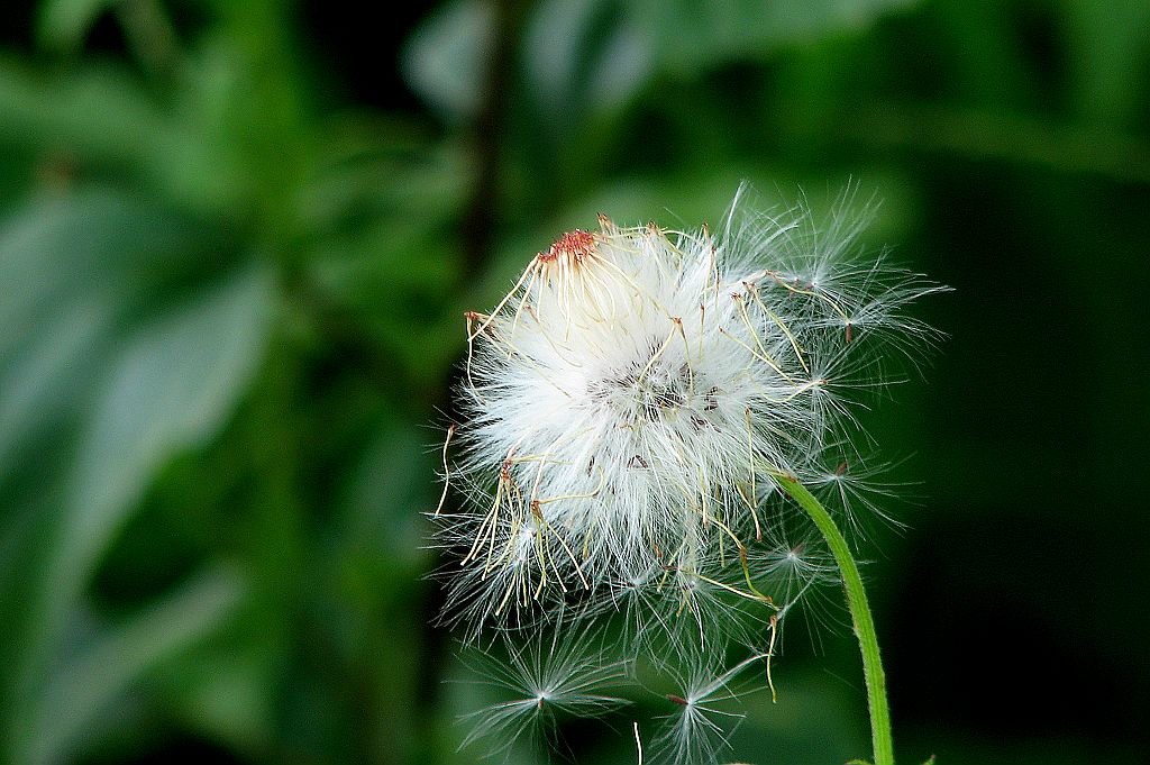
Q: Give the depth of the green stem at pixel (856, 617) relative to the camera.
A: About 84 mm.
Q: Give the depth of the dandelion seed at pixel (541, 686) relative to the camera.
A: About 103 mm.
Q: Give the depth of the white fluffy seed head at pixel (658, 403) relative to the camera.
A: About 100 mm.
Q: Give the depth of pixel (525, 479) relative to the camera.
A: About 100 mm.
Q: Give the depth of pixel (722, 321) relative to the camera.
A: About 101 mm.
